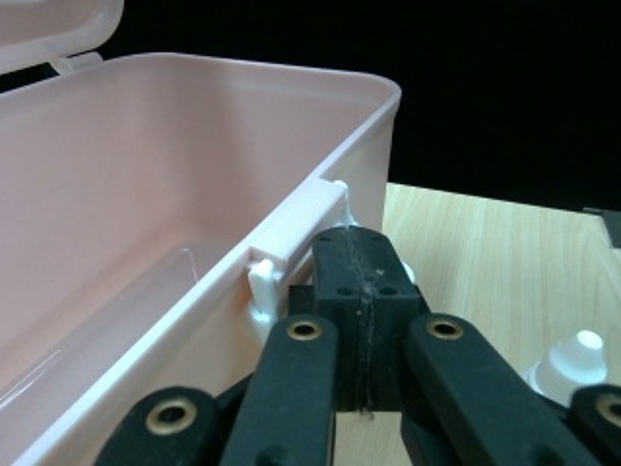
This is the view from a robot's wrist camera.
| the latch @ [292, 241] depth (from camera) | 0.081 metres |
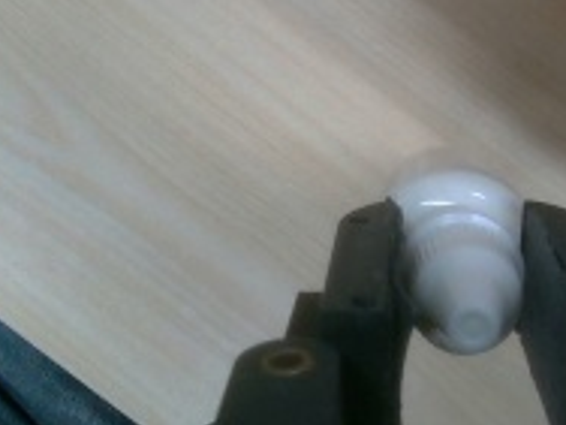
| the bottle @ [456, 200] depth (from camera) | 0.109 metres |
